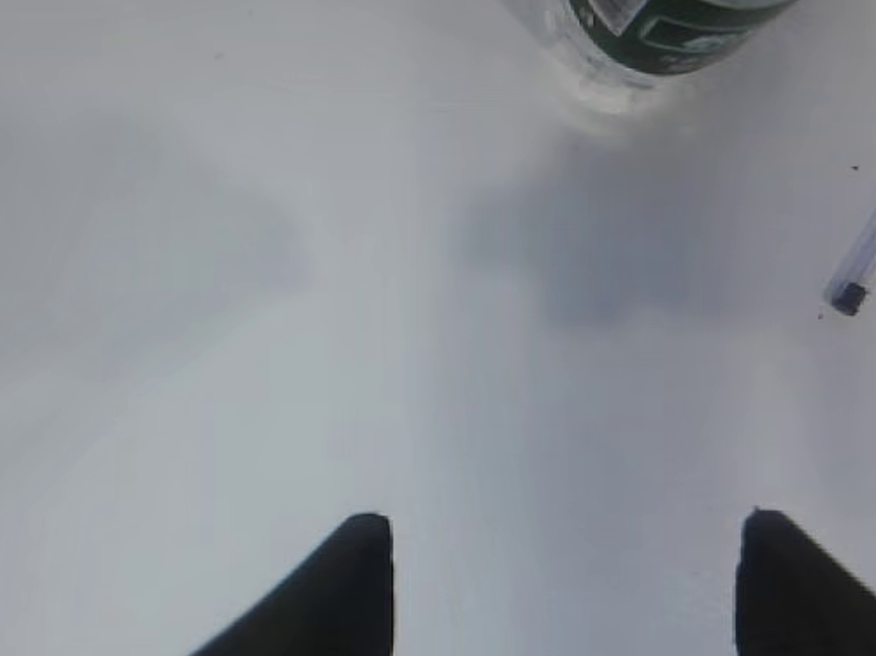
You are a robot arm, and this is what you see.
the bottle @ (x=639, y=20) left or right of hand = Right
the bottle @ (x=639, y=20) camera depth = 21.3 centimetres
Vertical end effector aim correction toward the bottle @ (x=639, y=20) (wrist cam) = Up
